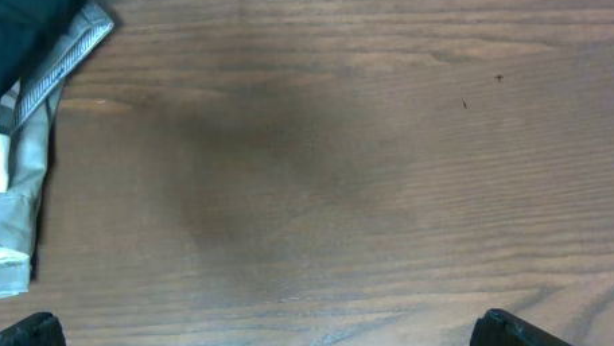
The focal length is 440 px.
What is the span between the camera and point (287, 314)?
298 millimetres

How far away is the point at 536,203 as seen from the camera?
1.095ft

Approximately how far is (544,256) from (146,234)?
0.284m

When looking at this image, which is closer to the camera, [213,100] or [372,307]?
[372,307]

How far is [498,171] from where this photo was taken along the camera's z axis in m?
0.338

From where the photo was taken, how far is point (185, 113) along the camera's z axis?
12.95 inches

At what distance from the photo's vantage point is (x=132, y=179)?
12.28 inches

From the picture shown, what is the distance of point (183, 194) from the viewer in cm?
31.3

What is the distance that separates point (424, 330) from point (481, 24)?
246 millimetres

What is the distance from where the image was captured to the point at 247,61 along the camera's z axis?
13.57 inches

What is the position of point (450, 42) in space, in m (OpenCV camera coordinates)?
(0.115, -0.105, 0.364)

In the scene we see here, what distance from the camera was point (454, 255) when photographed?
1.045ft

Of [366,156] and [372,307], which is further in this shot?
[366,156]

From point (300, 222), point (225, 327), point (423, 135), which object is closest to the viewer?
point (225, 327)

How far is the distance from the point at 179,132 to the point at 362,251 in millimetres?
161

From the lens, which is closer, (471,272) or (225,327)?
(225,327)

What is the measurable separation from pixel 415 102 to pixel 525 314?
0.170 m

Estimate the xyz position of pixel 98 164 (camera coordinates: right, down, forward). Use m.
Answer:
(-0.155, -0.006, 0.313)

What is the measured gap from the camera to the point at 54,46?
11.30 inches

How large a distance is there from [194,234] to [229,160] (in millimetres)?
60

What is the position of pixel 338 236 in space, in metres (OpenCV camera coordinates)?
(0.022, 0.045, 0.315)

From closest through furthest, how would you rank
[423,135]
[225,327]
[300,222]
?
1. [225,327]
2. [300,222]
3. [423,135]

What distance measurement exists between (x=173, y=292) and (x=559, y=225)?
281 mm
